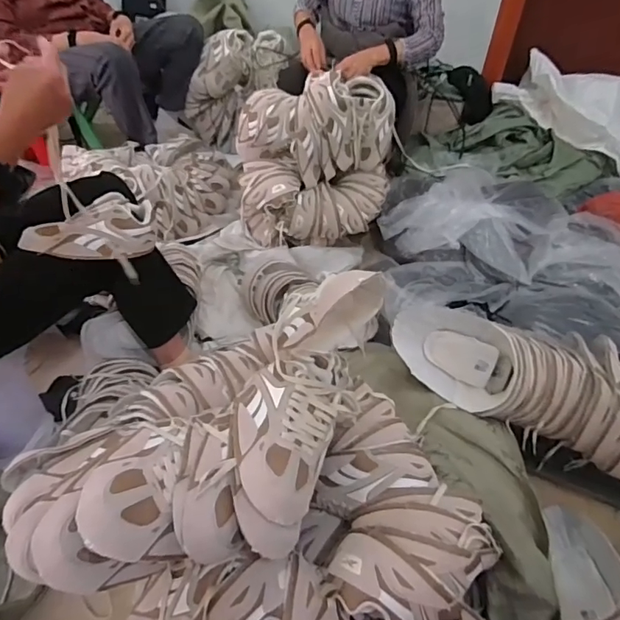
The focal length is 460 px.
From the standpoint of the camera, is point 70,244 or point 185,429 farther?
point 70,244

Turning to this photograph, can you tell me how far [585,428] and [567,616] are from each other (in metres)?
0.299

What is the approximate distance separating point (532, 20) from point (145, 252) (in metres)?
1.722

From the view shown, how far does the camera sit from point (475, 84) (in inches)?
63.84

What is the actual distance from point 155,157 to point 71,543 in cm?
128.8

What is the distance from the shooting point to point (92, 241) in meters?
0.848

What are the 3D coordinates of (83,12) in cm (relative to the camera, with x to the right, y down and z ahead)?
(-76.0, -100.0, 154.3)

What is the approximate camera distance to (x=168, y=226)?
53.61 inches

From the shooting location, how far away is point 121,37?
1.531 meters

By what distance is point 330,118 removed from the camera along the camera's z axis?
1134mm

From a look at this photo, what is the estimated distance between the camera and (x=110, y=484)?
488mm

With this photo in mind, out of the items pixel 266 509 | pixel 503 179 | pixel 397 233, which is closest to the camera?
pixel 266 509

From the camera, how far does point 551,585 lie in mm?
620

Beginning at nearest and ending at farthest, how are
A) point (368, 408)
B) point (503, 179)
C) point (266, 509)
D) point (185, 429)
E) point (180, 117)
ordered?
point (266, 509), point (185, 429), point (368, 408), point (503, 179), point (180, 117)

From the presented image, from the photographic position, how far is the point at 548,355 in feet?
2.734

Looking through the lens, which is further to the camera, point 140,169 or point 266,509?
point 140,169

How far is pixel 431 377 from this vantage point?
85.5 centimetres

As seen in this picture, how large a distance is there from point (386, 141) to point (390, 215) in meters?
0.203

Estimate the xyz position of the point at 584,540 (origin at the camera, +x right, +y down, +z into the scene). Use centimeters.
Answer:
(47.9, 40.2, 80.3)

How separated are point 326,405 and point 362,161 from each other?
86.5 cm

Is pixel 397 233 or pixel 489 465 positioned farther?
pixel 397 233

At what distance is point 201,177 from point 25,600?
1.141 m

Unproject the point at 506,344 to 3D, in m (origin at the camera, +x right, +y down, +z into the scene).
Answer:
(0.349, 0.062, 0.817)
